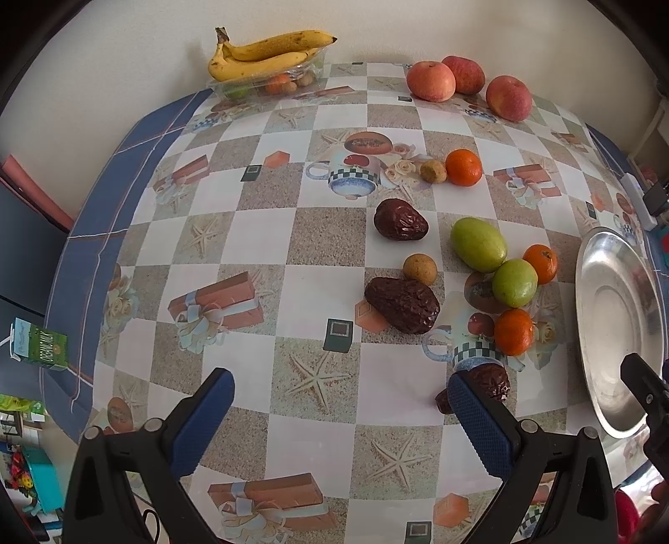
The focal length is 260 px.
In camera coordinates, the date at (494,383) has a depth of 5.5 inches.
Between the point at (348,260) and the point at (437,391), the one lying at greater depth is the point at (348,260).
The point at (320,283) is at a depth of 8.0 inches.
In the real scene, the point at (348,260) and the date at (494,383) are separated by 5.7 inches, point to point.
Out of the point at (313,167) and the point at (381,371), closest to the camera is the point at (381,371).
